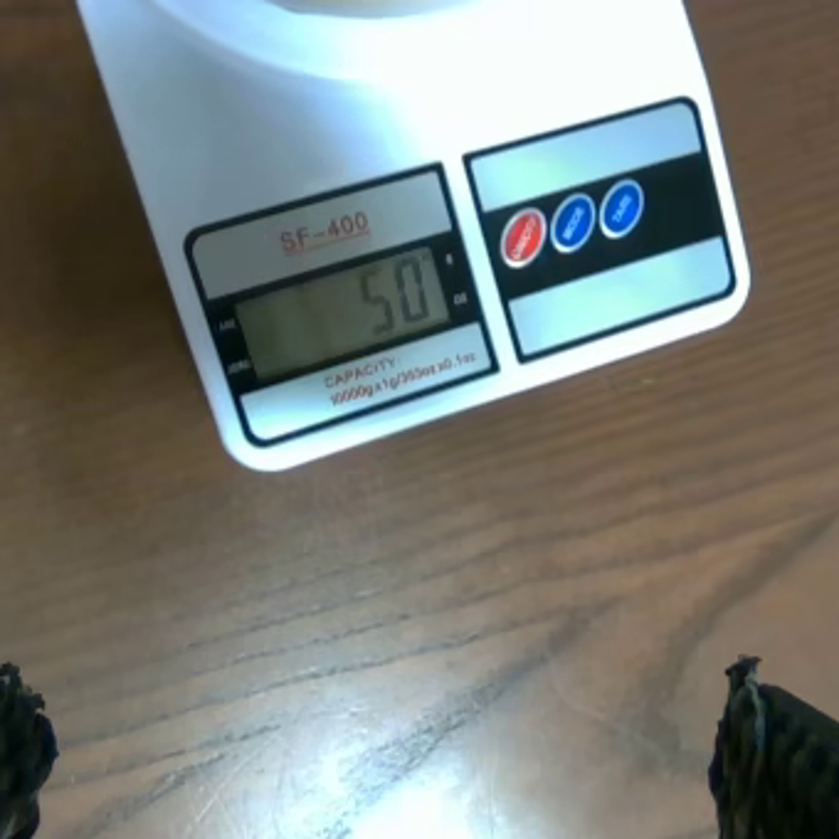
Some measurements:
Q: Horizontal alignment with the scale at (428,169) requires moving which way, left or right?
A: right
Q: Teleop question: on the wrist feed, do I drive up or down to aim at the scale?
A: up
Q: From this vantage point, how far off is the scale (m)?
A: 0.202 metres
